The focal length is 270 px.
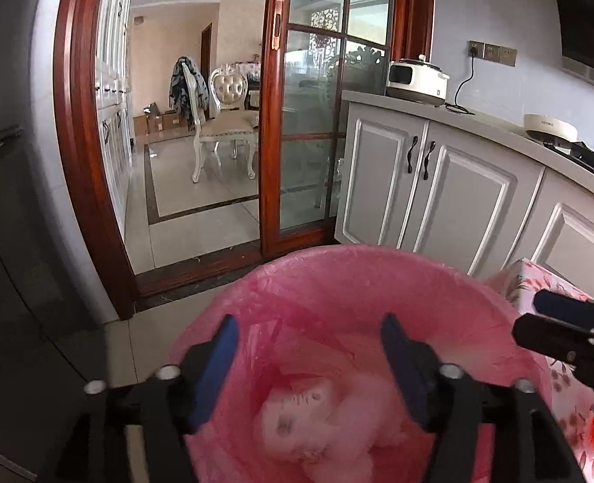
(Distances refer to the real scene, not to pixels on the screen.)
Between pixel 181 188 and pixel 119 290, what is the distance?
1387 millimetres

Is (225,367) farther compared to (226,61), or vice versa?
(226,61)

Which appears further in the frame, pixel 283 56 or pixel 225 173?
pixel 225 173

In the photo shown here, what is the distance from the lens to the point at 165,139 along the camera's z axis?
380.5 centimetres

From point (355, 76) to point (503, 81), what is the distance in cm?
72.4

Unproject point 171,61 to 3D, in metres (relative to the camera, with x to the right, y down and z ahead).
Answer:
(-2.398, -3.377, 3.850)

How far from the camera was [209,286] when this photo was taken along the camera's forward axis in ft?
3.786

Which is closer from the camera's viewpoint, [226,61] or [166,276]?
[166,276]

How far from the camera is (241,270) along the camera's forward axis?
1.267 m

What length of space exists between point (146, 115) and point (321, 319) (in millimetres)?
5358

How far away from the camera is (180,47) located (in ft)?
12.387

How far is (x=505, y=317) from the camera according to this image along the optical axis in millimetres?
163

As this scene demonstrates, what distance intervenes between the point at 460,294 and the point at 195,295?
3.582 feet

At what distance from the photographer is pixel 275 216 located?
1239 millimetres

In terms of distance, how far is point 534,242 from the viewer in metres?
0.491

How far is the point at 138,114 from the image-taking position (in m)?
4.052

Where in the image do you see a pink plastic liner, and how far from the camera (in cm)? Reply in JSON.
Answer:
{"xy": [356, 257], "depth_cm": 24.2}

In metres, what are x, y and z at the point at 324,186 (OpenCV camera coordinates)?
(0.141, -0.280, 1.364)

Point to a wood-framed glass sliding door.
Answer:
(303, 138)
